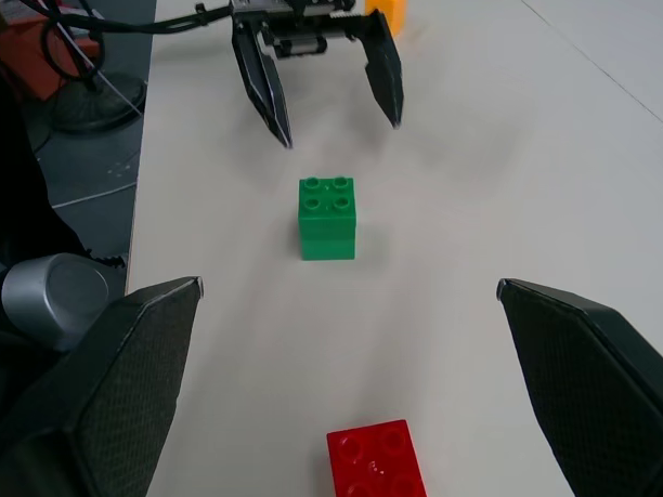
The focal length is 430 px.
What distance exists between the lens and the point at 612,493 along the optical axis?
6.4cm

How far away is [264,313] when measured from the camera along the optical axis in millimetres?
226

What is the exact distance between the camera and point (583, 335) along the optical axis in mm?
70

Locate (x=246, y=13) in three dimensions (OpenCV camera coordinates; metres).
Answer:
(-0.054, -0.149, 0.268)

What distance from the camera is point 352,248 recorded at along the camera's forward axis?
0.24 metres

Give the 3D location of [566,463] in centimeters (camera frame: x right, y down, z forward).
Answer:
(4.1, 3.8, 7.5)

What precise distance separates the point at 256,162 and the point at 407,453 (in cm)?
21.8

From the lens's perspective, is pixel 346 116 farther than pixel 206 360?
Yes

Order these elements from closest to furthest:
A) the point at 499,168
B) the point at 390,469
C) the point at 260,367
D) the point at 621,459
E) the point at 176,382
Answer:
the point at 621,459 → the point at 176,382 → the point at 390,469 → the point at 260,367 → the point at 499,168

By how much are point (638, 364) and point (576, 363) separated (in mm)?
11

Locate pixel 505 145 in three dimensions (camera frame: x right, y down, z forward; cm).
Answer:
(12.6, -7.5, 31.0)

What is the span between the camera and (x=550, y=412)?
7.9 cm

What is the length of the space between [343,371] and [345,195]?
9.0cm

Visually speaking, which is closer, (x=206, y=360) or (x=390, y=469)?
(x=390, y=469)

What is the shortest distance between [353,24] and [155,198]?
0.588 ft

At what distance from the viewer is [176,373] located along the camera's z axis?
0.09 meters

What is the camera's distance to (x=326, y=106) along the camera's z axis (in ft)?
1.11

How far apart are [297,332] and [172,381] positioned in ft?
0.45

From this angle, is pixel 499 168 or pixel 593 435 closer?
pixel 593 435

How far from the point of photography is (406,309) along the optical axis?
0.23 m

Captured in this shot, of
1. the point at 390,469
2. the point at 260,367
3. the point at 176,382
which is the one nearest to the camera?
the point at 176,382

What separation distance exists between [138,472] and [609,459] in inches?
2.87

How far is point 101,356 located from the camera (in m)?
0.06
